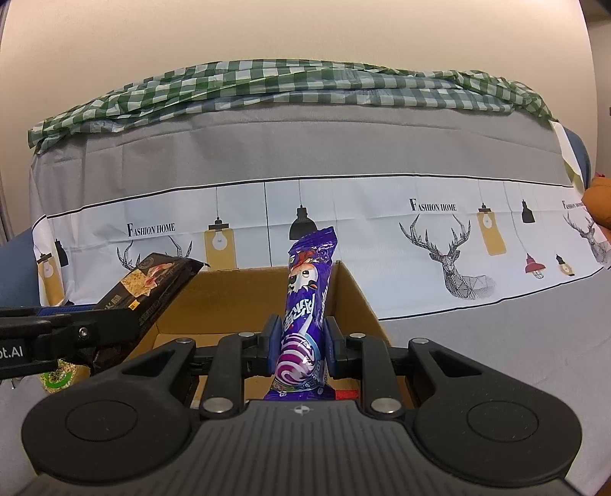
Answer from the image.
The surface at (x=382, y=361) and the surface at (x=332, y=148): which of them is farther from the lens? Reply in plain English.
The surface at (x=332, y=148) is the more distant one.
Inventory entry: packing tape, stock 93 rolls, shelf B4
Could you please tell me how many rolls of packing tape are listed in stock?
93 rolls
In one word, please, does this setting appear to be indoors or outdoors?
Indoors
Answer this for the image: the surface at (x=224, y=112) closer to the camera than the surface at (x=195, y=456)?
No.
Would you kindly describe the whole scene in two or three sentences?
A black gripper in the foreground holds a shiny purple packet upright between its fingers, with an open cardboard box behind it. At the left, part of another black device is visible next to a dark packet with gold-coloured details. The background has a grey cloth with a white band of deer and lamp drawings, topped by a green and white checked fabric.
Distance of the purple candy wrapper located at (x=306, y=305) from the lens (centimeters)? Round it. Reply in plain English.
Roughly 14 cm from the viewpoint.
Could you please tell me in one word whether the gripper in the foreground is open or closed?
Closed
